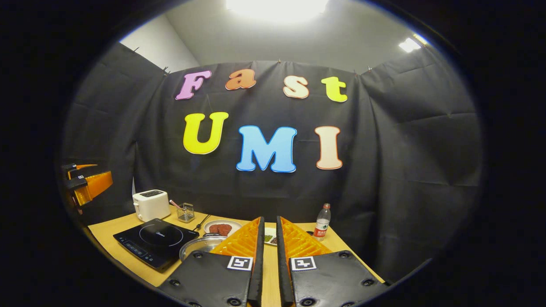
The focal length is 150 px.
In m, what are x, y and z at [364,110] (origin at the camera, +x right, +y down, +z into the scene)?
(0.674, -0.365, 0.846)

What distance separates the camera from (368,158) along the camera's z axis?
0.807 meters

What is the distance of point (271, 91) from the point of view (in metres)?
0.916

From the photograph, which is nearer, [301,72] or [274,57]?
[301,72]

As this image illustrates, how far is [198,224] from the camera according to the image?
57.0 cm

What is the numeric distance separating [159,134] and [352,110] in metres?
1.493

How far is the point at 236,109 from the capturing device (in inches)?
35.29

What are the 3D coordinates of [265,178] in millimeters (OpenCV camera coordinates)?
(-42, 171, 835)

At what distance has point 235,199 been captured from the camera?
81.7 centimetres

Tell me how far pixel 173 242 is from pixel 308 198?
0.765 metres

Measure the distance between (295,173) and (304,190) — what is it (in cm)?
12.7

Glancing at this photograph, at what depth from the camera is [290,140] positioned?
33.81 inches

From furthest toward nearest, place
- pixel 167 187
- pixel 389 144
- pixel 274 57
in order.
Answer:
pixel 274 57, pixel 167 187, pixel 389 144

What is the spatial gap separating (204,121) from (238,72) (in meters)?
0.530

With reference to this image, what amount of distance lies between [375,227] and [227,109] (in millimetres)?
1352

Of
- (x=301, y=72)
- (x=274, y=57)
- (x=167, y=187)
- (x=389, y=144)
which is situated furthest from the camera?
(x=274, y=57)

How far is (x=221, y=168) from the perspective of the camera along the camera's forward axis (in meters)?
0.841

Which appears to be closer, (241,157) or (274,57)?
(241,157)

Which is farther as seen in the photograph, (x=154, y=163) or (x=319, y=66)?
(x=319, y=66)

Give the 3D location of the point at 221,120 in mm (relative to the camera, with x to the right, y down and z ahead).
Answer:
(-338, -255, 875)

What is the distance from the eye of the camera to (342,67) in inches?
45.71

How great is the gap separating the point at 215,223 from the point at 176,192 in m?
0.423

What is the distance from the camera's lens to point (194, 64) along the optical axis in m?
1.741
